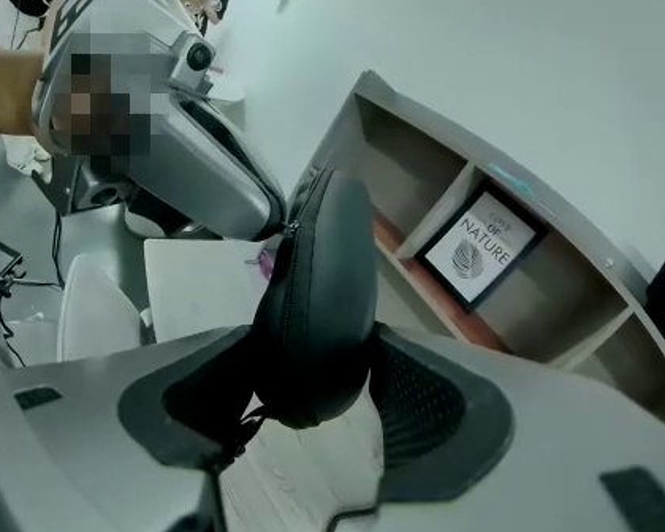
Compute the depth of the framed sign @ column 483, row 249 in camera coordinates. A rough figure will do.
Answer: Estimated at 42 cm.
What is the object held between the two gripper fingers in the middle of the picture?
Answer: It is a black zippered case.
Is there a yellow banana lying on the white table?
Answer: No
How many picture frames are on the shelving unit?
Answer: One
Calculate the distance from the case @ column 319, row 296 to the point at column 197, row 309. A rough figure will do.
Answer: Around 51 cm, point to point.
